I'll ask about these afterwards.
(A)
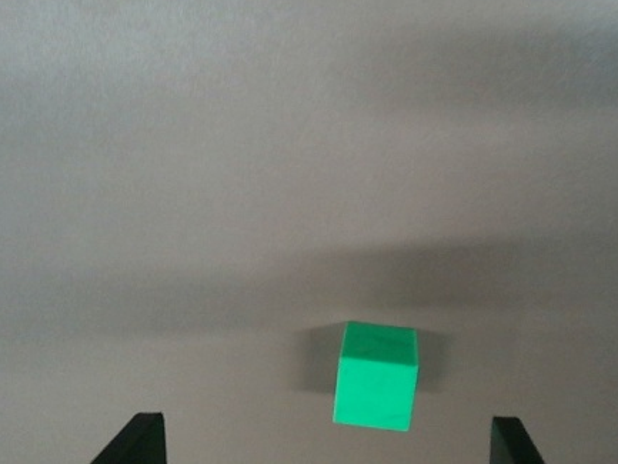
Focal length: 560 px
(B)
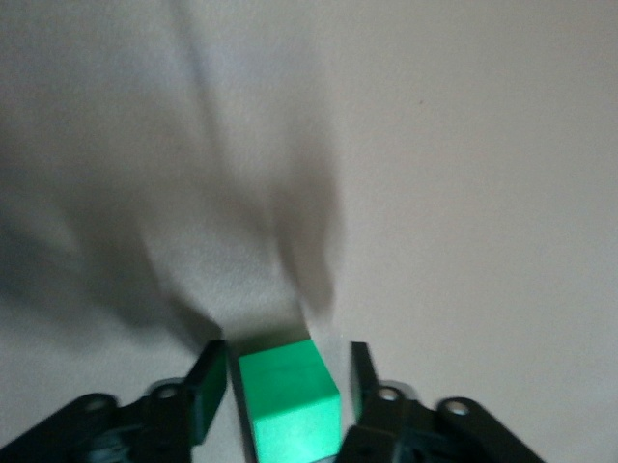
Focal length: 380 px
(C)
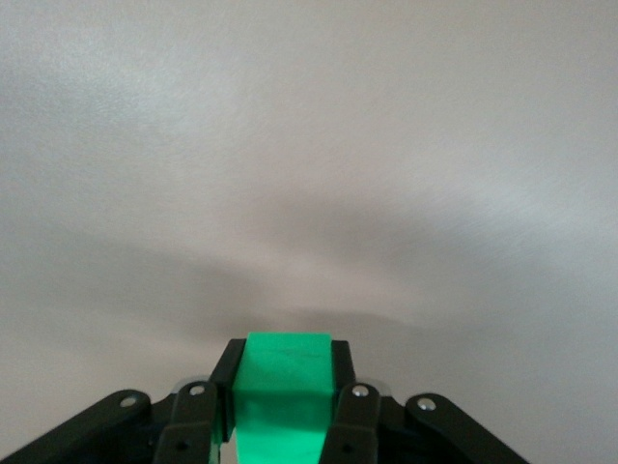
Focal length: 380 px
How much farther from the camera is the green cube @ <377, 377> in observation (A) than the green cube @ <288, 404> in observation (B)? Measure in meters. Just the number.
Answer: 0.094
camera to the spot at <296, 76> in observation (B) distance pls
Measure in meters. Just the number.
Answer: 0.121
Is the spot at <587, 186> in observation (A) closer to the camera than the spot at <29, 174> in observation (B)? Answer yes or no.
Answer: no
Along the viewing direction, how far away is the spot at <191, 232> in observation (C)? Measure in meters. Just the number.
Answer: 0.194
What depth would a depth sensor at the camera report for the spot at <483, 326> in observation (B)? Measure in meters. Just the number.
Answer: 0.206
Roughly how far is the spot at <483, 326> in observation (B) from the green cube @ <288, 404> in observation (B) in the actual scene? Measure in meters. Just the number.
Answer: 0.127
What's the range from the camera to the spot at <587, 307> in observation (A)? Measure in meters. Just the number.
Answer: 0.245
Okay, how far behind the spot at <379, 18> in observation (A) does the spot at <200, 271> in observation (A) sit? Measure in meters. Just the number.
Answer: 0.045
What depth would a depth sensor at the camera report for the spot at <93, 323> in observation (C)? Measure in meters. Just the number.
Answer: 0.203
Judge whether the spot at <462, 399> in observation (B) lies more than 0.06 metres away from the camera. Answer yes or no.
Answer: yes
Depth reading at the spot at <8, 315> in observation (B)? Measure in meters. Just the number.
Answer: 0.122
